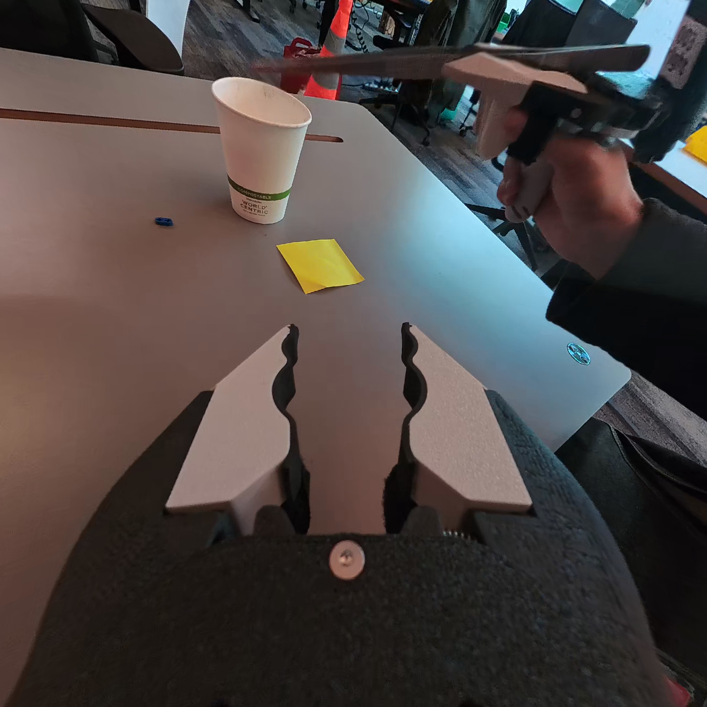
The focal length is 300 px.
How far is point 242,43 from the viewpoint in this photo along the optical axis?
2.607m

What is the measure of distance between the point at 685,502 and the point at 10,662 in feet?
1.679

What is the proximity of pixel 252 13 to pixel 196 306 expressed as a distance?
14.952 feet

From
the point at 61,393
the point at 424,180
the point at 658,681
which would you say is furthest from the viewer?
the point at 424,180

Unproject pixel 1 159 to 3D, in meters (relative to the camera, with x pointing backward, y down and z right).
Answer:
(-0.290, -0.190, -0.344)

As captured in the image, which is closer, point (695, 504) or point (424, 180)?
point (695, 504)

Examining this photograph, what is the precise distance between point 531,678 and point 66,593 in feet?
0.234

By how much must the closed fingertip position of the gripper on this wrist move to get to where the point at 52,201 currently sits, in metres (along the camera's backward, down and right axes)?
(-0.129, -0.129, -0.285)

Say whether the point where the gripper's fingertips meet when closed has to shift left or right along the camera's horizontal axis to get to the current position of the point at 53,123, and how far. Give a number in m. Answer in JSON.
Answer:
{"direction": "left", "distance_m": 0.342}

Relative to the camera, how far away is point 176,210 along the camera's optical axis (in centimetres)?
32.4

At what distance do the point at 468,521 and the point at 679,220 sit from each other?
343 mm

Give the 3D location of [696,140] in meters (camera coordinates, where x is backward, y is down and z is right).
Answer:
(-1.476, -1.060, 1.708)

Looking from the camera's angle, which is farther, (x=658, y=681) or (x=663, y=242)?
(x=663, y=242)

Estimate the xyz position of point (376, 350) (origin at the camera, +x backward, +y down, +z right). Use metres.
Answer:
(-0.302, -0.004, 0.024)

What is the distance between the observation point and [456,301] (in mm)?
386

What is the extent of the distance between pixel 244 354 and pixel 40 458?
0.449 ft

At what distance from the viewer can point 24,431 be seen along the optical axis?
0.183 meters

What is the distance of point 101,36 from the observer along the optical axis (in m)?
1.913

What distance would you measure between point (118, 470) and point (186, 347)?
0.097 meters

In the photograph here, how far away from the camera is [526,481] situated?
66 mm

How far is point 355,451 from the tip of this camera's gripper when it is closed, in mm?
127

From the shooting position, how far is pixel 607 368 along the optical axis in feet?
1.342

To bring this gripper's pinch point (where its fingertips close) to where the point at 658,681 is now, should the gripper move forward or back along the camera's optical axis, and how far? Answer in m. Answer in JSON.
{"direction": "back", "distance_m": 0.111}

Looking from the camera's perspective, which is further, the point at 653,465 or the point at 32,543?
the point at 653,465

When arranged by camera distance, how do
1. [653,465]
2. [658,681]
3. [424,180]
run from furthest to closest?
[424,180] > [653,465] > [658,681]

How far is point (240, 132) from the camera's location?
26.8 centimetres

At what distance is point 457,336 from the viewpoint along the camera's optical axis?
35.0cm
